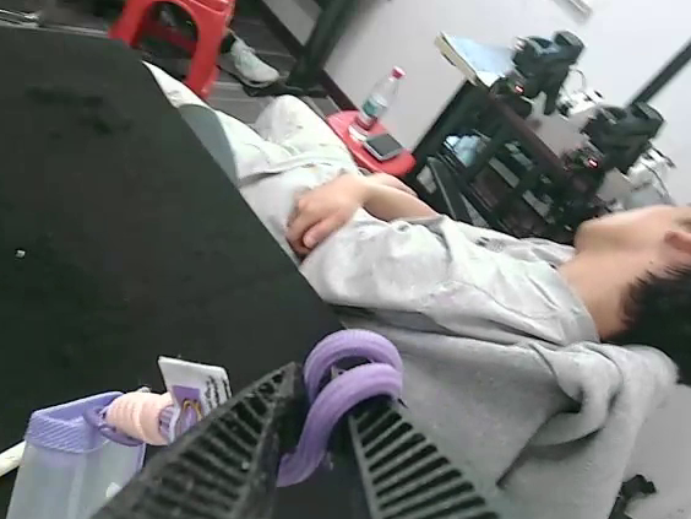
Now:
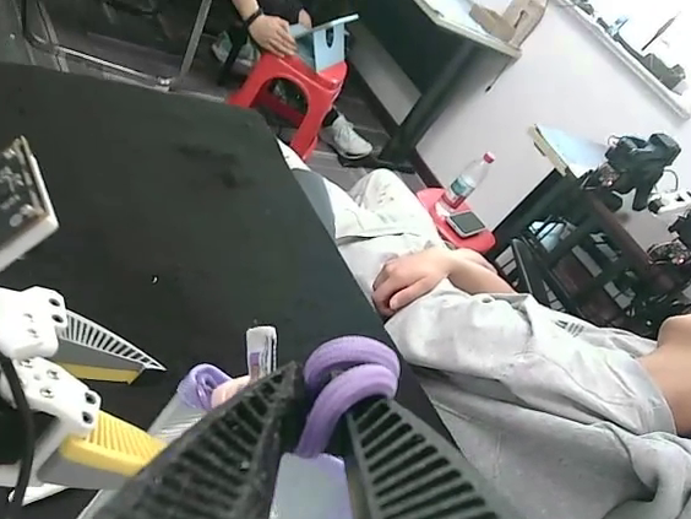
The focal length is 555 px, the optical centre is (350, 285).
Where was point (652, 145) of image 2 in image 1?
[557, 45]
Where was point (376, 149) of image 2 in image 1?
[283, 74]
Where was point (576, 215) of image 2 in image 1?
[489, 126]
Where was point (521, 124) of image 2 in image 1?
[427, 34]
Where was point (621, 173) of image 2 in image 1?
[529, 77]
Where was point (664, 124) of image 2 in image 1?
[566, 21]
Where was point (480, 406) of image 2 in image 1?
[407, 340]
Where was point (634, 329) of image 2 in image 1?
[553, 237]
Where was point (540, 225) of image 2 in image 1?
[455, 139]
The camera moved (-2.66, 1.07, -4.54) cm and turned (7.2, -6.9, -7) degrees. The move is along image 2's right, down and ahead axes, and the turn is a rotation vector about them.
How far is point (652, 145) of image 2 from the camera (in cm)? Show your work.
Same point in image 1: (557, 45)
Lens distortion: small
With the camera's turn undone = (557, 45) rotated by (-7.2, 6.9, 7) degrees = (650, 144)
Disparity in x = 650 - 652 = -2 px, too small to triangulate
Depth by eye ≈ 135.3 cm
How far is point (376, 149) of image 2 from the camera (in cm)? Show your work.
Same point in image 1: (283, 74)
Lens distortion: small
With the camera's turn undone = (283, 74) rotated by (-7.2, 6.9, 7) degrees = (372, 149)
Disparity in x = 372 - 376 = -4 px, too small to triangulate
Depth by eye ≈ 303.2 cm
